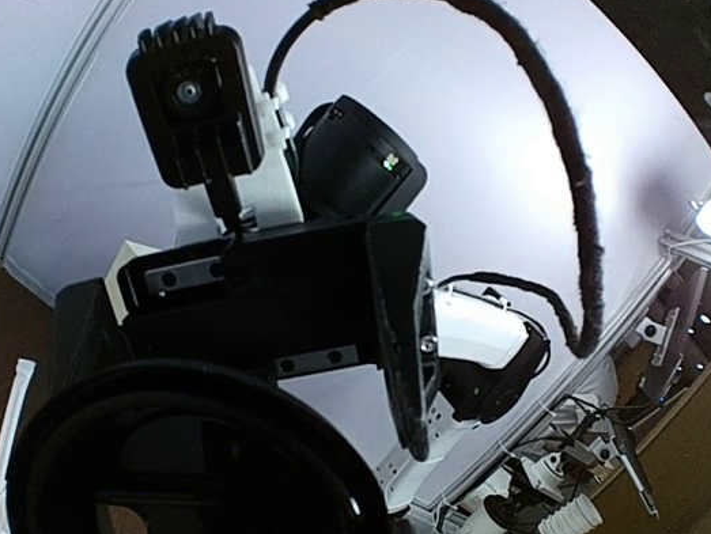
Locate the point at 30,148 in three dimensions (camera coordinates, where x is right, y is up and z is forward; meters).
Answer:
(-0.550, 0.210, 0.630)

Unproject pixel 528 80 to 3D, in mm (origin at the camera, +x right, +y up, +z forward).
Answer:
(266, 295, 644)

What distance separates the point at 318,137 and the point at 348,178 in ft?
0.092

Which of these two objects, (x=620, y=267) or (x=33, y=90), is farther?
(x=620, y=267)

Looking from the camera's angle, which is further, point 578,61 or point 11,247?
point 11,247

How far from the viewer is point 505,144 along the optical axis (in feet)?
2.199

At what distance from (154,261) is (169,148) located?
49 mm

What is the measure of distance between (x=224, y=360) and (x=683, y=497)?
2.269 m

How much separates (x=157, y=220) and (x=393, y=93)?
0.420 m

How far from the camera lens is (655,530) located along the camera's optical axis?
1.619 metres

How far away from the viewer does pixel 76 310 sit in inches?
5.23

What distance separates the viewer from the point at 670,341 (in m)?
0.649

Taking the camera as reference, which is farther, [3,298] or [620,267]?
[620,267]

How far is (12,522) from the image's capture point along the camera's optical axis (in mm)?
80

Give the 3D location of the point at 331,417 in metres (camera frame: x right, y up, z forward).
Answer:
(-0.045, -0.269, 0.789)

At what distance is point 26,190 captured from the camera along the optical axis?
670 millimetres

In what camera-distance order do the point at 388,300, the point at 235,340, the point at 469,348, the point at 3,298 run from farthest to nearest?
the point at 3,298 > the point at 469,348 > the point at 235,340 > the point at 388,300

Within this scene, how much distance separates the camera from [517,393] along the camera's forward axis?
1.472ft

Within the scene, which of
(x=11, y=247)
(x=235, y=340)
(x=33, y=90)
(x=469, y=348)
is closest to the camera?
(x=235, y=340)

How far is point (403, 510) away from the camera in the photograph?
1.881 ft

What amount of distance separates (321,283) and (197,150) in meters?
0.063

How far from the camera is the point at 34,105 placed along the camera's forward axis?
0.581 meters

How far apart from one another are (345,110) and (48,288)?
29.10 inches
